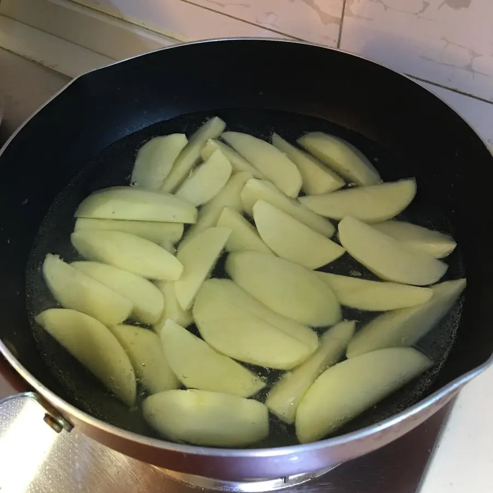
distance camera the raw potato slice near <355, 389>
0.388 m
